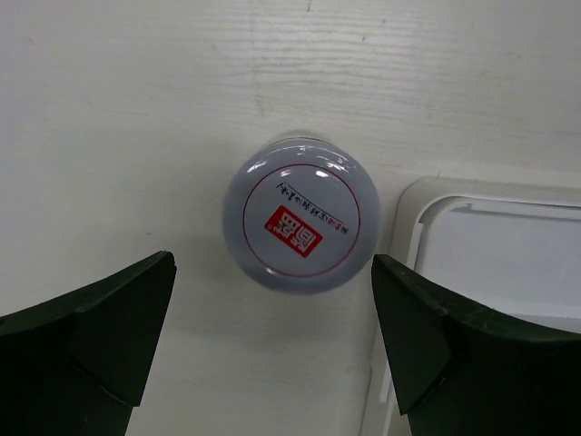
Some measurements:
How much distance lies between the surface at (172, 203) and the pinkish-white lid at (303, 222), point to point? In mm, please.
126mm
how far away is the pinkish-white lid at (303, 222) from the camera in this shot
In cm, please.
13.4cm
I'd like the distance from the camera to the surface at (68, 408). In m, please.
0.080m
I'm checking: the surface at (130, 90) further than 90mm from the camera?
Yes
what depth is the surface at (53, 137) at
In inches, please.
8.8in
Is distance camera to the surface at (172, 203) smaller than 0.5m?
Yes
